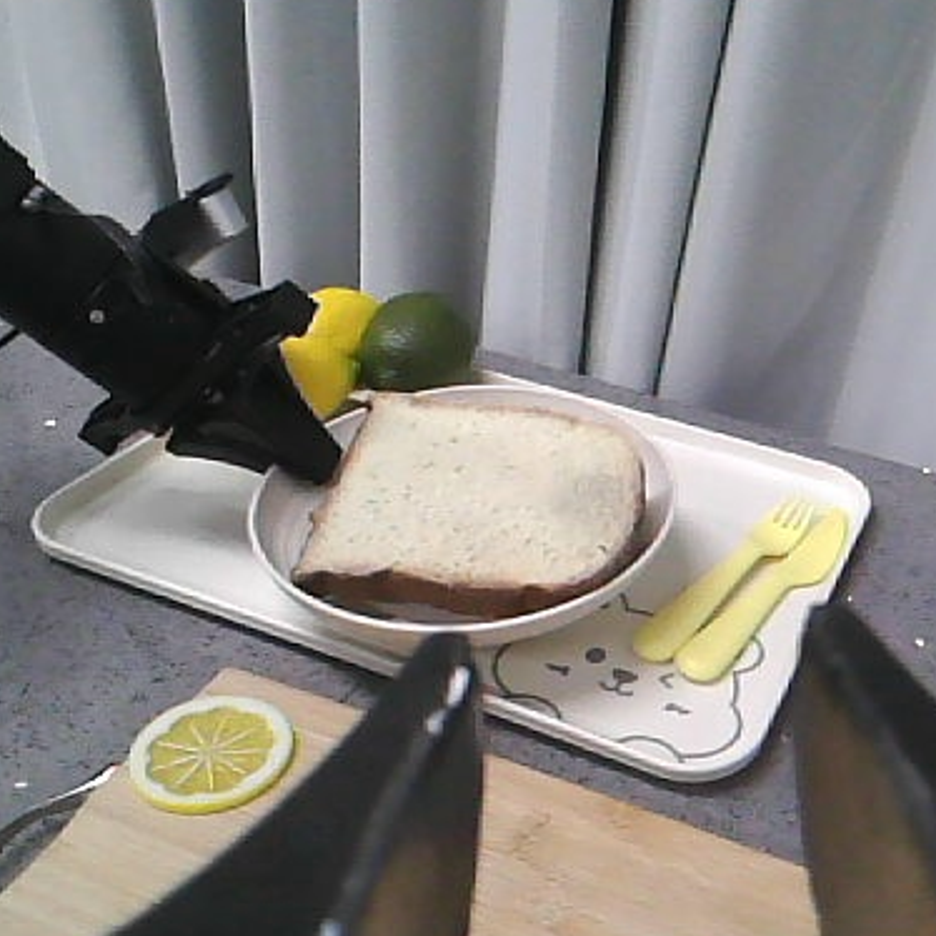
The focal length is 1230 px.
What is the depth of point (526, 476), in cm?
58.1
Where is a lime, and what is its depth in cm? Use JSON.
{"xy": [419, 346], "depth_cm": 70.7}
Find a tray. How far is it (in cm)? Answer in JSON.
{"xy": [151, 521], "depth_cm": 61.9}
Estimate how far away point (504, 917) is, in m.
0.416
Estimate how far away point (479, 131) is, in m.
0.820
